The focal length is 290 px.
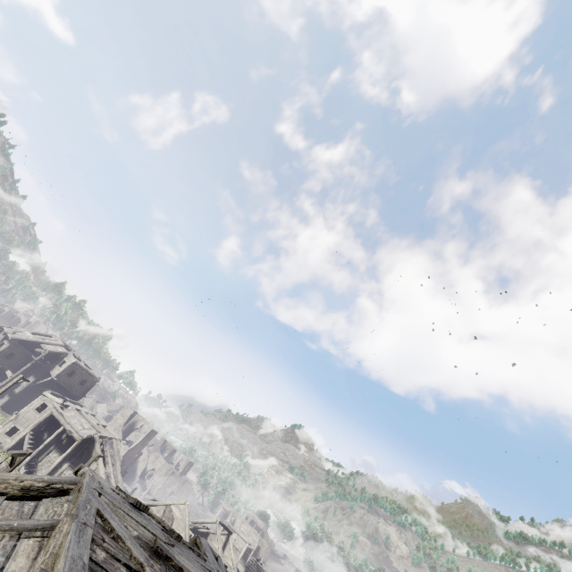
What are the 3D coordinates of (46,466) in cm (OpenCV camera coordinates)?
(-2444, 1841, 2923)

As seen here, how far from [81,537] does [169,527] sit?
433 cm

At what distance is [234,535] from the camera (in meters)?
55.5

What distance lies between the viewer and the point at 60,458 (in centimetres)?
2809

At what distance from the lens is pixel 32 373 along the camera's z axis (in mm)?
38656

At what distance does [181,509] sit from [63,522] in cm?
3474

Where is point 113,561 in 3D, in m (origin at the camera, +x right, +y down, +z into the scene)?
(-3.05, 4.86, 5.04)

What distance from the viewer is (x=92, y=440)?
1225 inches

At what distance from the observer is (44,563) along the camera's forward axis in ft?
13.6

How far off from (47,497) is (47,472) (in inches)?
1172

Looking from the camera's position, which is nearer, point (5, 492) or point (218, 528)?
point (5, 492)

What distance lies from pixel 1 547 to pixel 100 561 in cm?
145

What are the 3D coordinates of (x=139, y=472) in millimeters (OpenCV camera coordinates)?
(-35446, 45202, 69375)

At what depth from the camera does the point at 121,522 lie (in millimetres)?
6406

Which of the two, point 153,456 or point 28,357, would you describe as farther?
point 153,456

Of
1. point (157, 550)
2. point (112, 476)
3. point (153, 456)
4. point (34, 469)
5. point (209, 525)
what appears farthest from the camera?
point (153, 456)

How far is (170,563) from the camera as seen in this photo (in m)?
6.37

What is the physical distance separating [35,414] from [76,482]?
31.8 metres

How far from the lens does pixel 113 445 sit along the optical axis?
34.8m

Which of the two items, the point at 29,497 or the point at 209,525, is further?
the point at 209,525

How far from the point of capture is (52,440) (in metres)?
28.8

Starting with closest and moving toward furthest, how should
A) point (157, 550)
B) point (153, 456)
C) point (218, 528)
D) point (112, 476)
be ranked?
point (157, 550) < point (112, 476) < point (218, 528) < point (153, 456)

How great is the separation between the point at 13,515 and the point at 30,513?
0.25m
